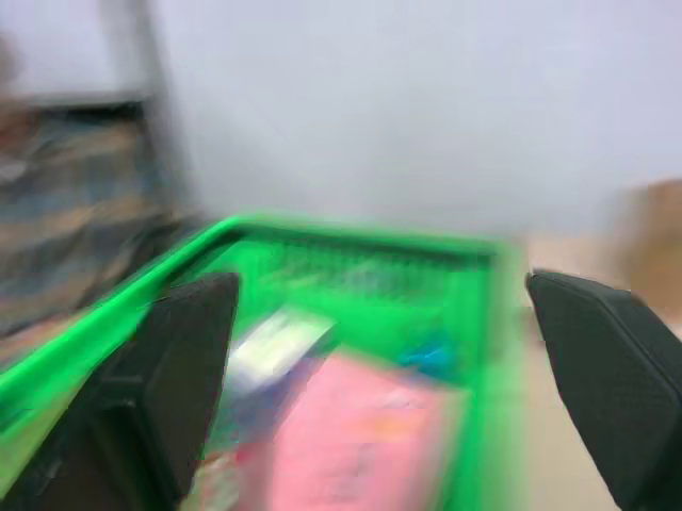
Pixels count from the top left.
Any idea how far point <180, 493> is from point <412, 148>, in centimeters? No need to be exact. 78 centimetres.
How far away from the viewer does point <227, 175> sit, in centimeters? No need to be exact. 86 centimetres.
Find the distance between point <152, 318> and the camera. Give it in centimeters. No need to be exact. 7 centimetres.
